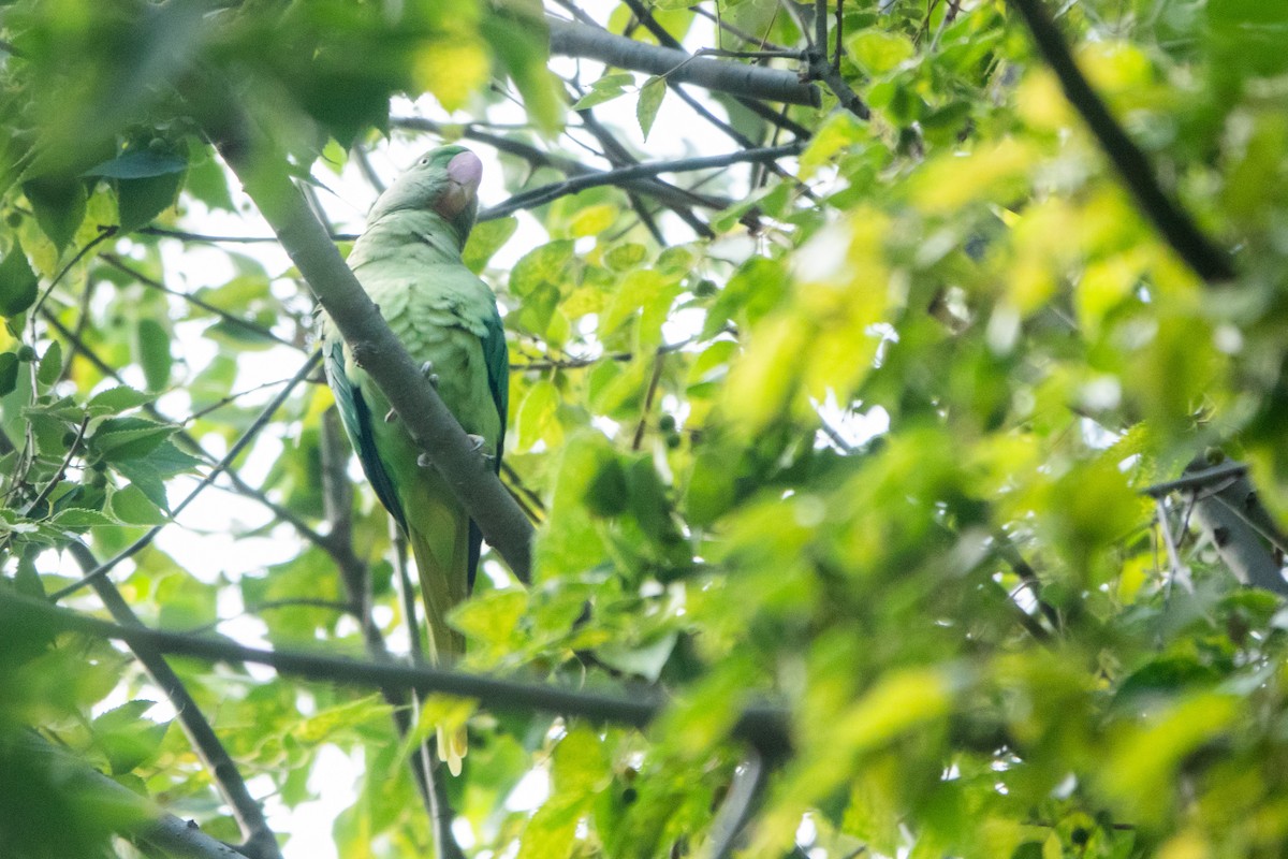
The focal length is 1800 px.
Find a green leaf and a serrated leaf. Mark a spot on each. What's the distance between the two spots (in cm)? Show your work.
Green leaf: pixel (140, 165), depth ~ 122.8 cm
Serrated leaf: pixel (128, 438), depth ~ 127.2 cm
Offset across the image ~ 18.7 cm
Depth offset = 127.2 - 122.8 = 4.4 cm
Straight-line distance = sqrt(offset across the image**2 + depth offset**2) = sqrt(18.7**2 + 4.4**2) = 19.2 cm
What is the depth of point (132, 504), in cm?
131.3
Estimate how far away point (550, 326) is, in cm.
150.1
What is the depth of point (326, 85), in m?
0.803
